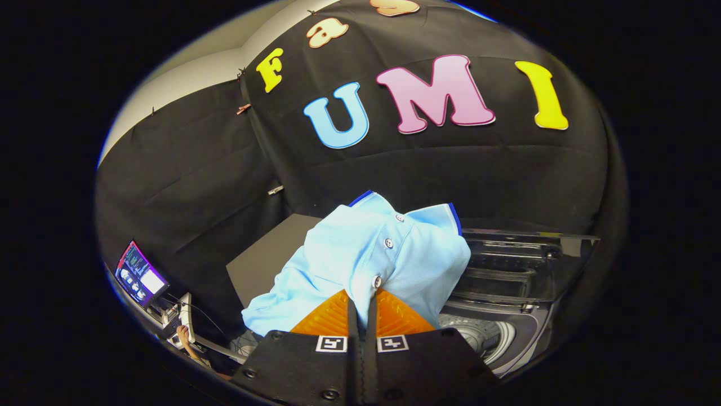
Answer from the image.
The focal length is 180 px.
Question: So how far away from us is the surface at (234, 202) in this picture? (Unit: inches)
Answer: 36.3 in.

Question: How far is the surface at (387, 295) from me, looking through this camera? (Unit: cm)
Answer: 12.1 cm.

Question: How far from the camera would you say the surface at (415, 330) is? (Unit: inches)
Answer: 3.1 in.

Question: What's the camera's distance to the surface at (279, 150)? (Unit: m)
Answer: 0.985 m.

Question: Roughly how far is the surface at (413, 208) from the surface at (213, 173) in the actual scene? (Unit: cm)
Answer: 113.8 cm.

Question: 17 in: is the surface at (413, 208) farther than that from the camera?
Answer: Yes.

